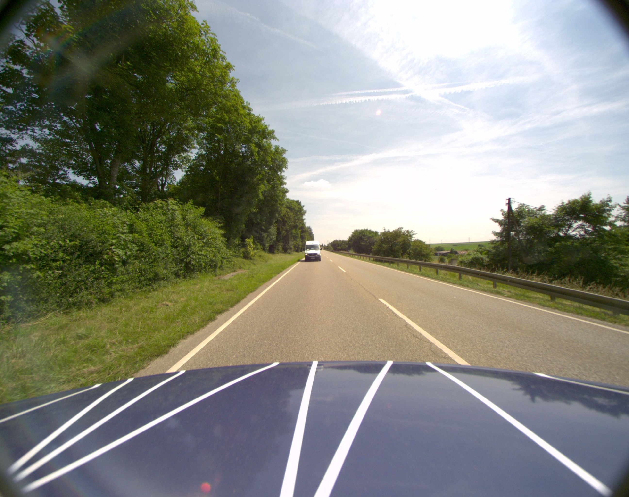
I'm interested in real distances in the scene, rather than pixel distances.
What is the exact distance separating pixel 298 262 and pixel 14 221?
22307 millimetres

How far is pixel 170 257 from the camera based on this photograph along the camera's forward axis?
9051mm

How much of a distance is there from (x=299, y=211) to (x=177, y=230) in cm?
5103

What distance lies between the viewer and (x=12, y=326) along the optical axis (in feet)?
14.2

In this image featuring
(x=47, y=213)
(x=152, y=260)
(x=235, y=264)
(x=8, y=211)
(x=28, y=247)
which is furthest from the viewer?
(x=235, y=264)

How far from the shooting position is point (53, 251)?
4.88 meters

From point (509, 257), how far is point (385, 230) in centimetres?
1375

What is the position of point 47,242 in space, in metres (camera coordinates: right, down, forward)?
(-5.87, -0.19, 4.83)

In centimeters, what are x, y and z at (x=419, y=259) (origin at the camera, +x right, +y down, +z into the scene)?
(1076, 86, 2289)

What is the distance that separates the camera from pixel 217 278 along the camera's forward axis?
41.5ft

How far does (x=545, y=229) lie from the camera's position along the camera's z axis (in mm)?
21949

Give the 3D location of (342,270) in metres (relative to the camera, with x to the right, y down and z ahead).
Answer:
(1.92, 1.40, 15.99)

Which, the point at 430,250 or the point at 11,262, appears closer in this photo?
the point at 11,262

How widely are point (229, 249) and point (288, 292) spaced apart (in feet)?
39.6

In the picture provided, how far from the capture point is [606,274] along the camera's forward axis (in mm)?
19616

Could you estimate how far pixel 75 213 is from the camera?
6.30 meters

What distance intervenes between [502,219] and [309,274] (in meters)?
27.4

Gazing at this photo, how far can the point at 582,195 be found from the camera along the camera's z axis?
23306 millimetres

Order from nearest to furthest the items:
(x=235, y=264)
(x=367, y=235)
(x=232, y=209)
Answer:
1. (x=235, y=264)
2. (x=232, y=209)
3. (x=367, y=235)

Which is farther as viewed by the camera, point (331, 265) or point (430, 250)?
point (430, 250)

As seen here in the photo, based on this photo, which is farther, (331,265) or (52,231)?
(331,265)

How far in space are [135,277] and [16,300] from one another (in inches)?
112

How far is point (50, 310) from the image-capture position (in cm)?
491
